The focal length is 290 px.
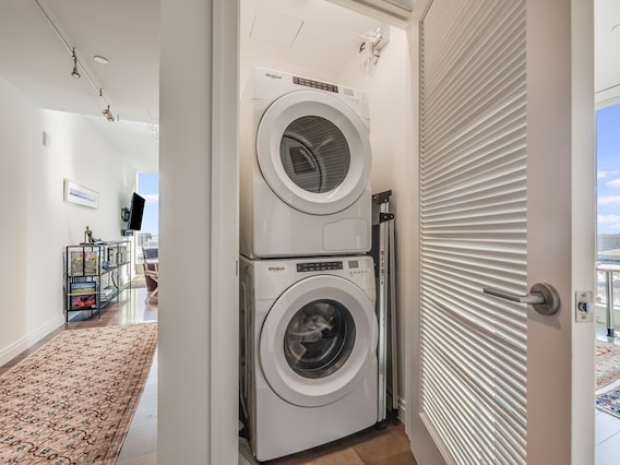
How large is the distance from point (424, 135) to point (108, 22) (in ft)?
5.93

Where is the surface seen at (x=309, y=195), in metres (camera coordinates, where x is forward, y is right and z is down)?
(1.37, 0.00, -0.17)

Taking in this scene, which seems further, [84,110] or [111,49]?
[84,110]

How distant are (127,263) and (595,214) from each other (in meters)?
6.73

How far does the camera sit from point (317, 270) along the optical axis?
1361 millimetres

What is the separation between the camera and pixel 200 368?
3.43 ft

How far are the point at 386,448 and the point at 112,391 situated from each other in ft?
5.82

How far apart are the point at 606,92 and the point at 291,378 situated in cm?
414

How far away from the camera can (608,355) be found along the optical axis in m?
2.48

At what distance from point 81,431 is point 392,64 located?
8.80ft

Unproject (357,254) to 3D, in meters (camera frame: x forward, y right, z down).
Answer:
(1.51, 0.25, 0.12)

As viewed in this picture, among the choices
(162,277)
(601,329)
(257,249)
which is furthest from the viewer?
(601,329)

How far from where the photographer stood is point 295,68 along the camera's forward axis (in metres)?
2.43

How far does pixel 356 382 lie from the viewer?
1402 mm

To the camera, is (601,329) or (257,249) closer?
(257,249)

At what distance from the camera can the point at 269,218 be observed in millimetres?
1306

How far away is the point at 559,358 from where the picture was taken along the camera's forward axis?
0.54m

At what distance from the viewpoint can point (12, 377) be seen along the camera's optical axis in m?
2.23

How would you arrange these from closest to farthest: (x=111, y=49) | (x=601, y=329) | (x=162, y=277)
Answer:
(x=162, y=277) → (x=111, y=49) → (x=601, y=329)

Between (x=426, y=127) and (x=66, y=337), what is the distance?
3801 mm

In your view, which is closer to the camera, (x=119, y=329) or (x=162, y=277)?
(x=162, y=277)

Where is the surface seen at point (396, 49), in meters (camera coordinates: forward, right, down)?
(1.74, 0.53, -1.10)

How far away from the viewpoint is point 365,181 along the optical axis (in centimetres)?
146
